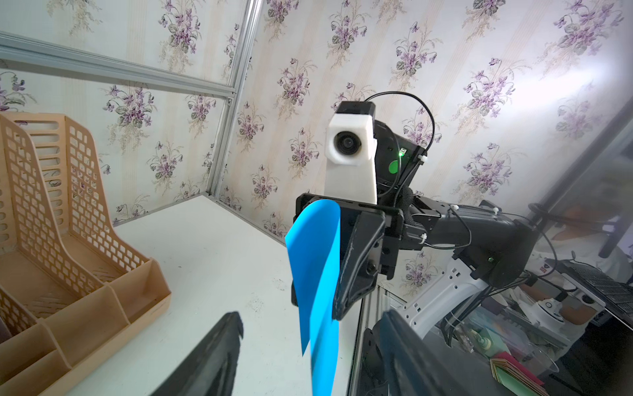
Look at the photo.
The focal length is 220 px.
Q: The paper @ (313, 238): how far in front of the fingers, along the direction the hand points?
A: approximately 1.3 inches
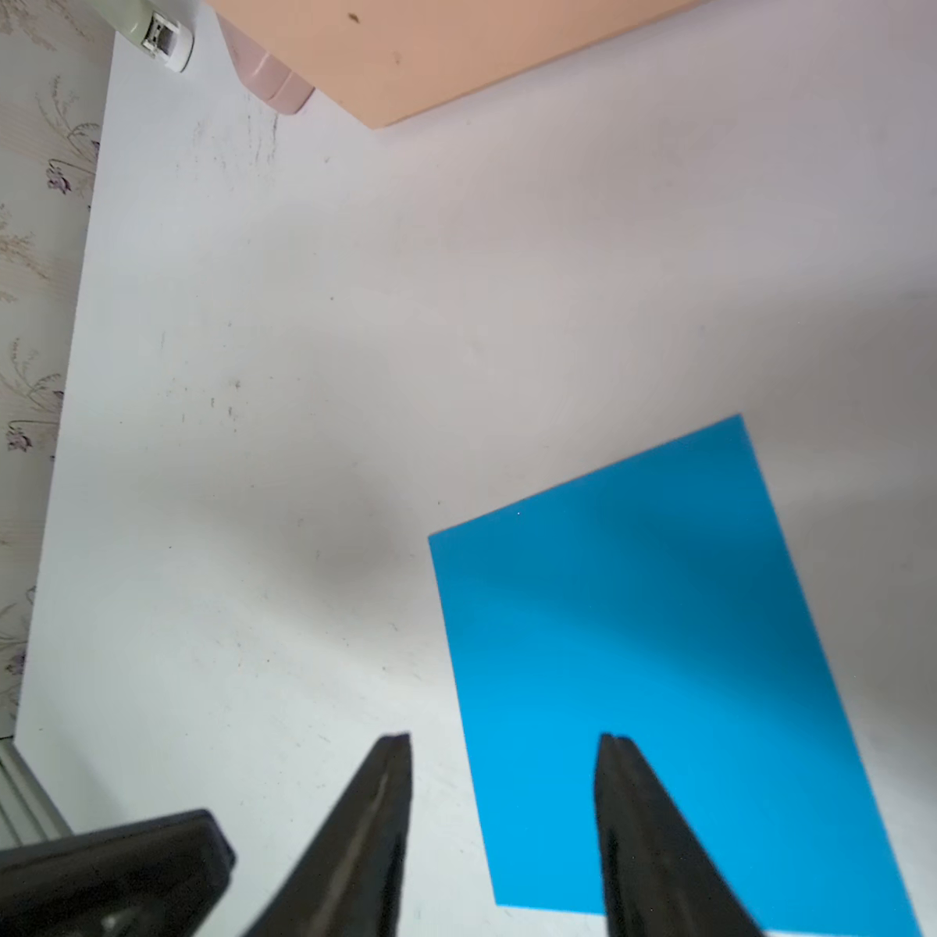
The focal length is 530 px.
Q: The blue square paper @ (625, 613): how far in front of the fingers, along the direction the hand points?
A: approximately 2.4 inches
